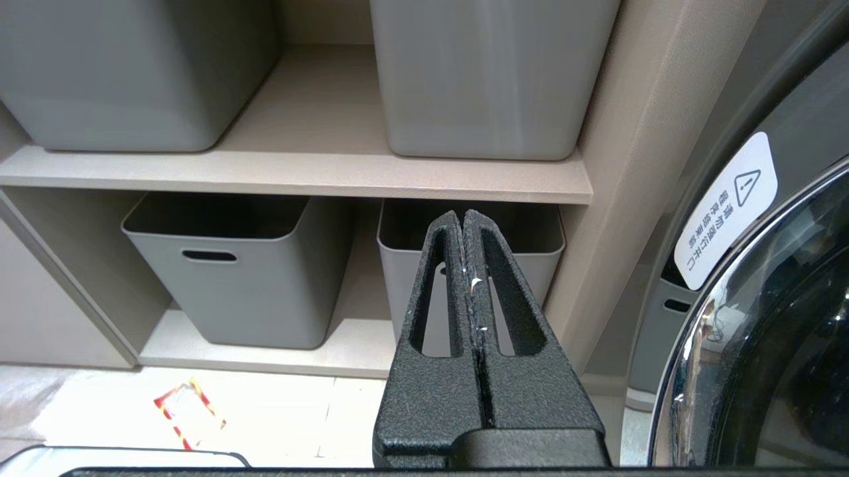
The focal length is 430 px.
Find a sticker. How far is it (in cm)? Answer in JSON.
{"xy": [738, 197], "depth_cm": 22.9}
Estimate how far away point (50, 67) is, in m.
0.453
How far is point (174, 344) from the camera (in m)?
0.786
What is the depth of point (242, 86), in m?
0.595
